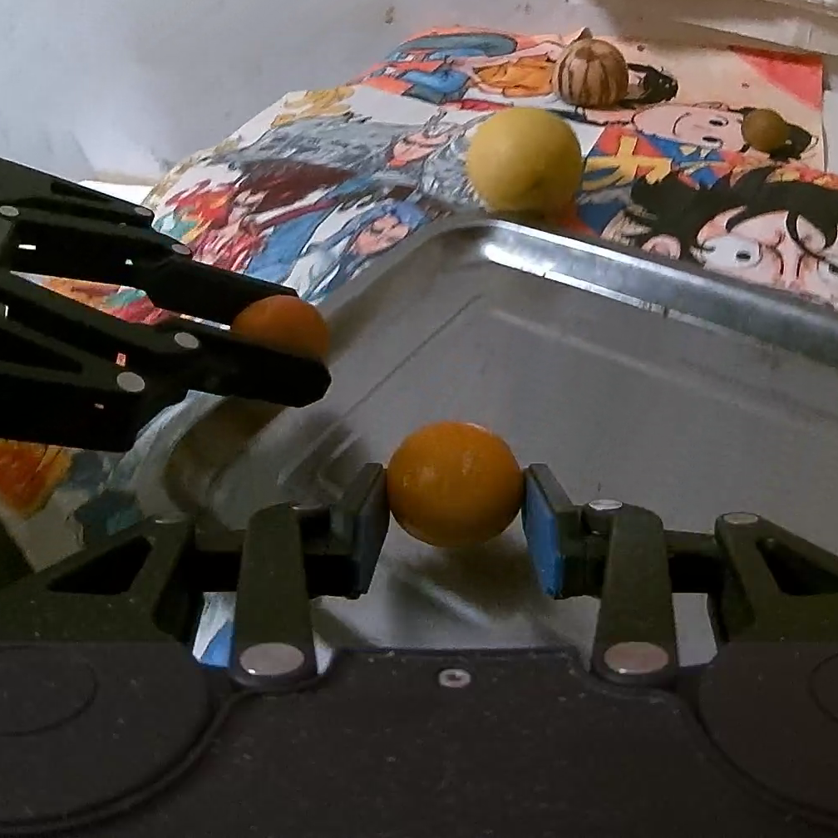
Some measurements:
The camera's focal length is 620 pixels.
<question>To crop this photo so the small kiwi at <764, 126> stays in but the large yellow fruit at <524, 156> is cut off, which side should I trim from, right or left?</question>
<answer>left</answer>
<question>If I poke the right side of the large yellow fruit at <524, 156>, as seen in the image, does it move closer to the small kiwi at <764, 126>?</question>
<answer>no</answer>
